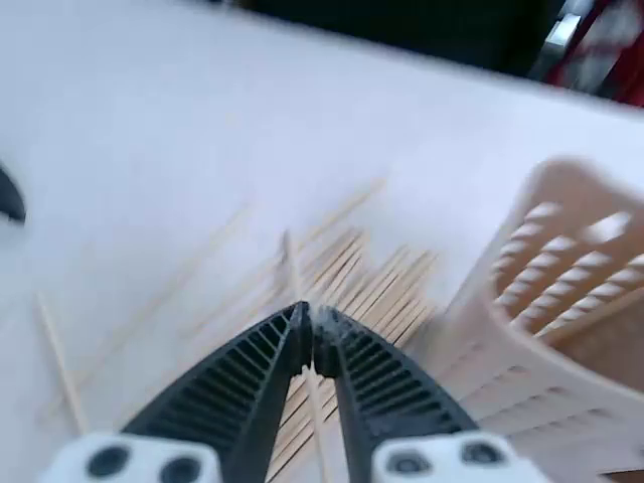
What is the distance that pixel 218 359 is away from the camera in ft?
0.347

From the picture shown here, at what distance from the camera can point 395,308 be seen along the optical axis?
31.0cm

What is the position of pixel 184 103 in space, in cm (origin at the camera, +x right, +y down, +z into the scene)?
(-12.3, -11.7, 38.3)

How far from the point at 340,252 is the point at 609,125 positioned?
24.6cm

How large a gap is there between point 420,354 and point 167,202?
21.5 centimetres

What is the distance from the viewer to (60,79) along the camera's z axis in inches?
15.46

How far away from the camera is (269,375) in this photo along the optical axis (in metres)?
0.102

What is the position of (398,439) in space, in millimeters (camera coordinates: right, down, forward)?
(12, 35, 81)

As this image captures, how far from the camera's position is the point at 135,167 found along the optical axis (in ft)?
1.174

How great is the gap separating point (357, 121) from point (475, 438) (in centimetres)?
32.5

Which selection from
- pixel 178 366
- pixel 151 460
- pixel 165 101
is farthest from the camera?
pixel 165 101

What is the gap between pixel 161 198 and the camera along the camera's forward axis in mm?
347

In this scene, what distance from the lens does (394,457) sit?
7.4cm

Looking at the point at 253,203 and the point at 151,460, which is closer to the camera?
the point at 151,460

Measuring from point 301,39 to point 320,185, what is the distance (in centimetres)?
14.9

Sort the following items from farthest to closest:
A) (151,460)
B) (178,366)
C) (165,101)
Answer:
(165,101), (178,366), (151,460)

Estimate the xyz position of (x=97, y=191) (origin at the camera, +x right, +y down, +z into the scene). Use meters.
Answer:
(-0.180, -0.038, 0.349)

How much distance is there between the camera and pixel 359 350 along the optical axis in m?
0.113

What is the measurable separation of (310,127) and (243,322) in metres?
0.168

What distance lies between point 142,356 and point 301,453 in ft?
0.393

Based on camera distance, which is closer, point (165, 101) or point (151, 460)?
point (151, 460)

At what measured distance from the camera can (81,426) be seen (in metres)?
0.278
